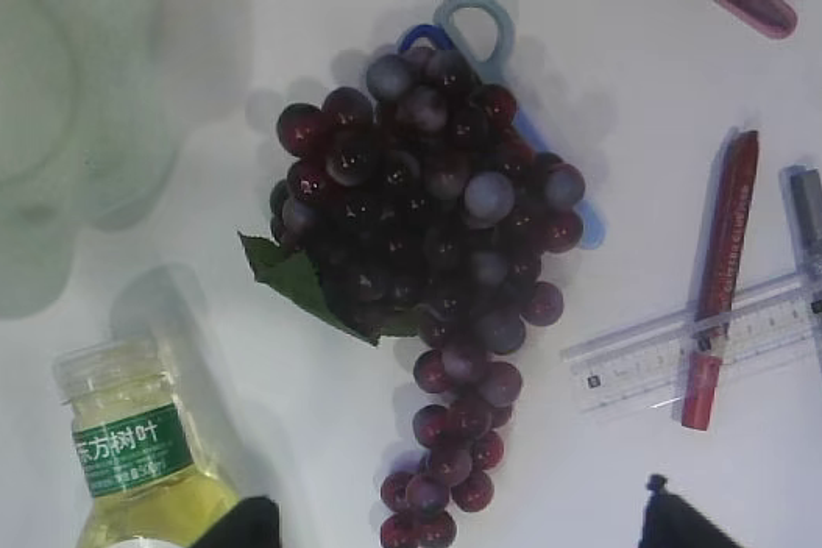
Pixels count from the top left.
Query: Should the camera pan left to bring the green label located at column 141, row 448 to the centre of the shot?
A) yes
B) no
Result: A
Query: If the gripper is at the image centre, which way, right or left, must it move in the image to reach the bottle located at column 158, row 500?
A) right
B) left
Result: B
